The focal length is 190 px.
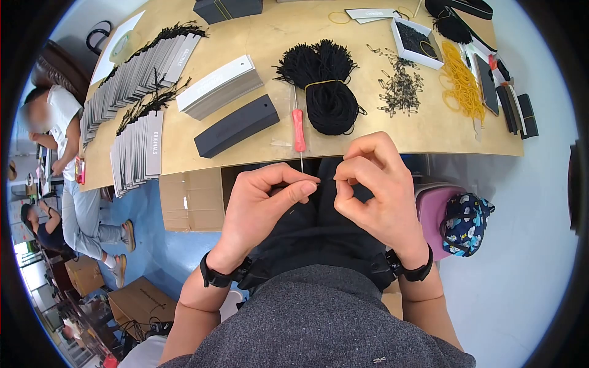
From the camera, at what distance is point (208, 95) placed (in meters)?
0.23

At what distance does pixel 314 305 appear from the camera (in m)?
0.23

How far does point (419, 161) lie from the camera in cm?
88.8

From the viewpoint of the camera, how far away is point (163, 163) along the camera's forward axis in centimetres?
28.8

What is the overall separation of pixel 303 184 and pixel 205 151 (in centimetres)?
15.1

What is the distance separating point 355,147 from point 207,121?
0.790 feet

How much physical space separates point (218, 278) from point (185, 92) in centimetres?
27.6

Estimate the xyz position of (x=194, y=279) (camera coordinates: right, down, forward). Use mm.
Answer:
(-162, 147, 245)

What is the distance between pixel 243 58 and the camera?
0.705ft

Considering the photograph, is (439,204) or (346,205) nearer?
(346,205)

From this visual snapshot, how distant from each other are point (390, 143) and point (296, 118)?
14.9 cm

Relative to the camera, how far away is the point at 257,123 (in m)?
0.24

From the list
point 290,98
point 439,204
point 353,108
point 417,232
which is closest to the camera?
point 417,232

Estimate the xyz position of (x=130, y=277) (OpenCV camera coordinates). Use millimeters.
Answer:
(-1467, 787, 1031)

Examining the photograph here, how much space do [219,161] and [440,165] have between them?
0.99 metres

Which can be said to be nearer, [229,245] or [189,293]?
[229,245]

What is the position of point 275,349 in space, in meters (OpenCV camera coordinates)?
(-0.021, 0.171, 0.146)

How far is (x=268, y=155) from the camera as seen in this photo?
27.6 cm

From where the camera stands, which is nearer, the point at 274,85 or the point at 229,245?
the point at 229,245

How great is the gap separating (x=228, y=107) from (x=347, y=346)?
0.37 m

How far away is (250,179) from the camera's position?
0.20 metres

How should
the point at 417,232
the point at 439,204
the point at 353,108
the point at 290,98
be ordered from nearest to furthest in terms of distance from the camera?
the point at 417,232 < the point at 353,108 < the point at 290,98 < the point at 439,204

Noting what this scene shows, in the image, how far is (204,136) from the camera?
0.791ft
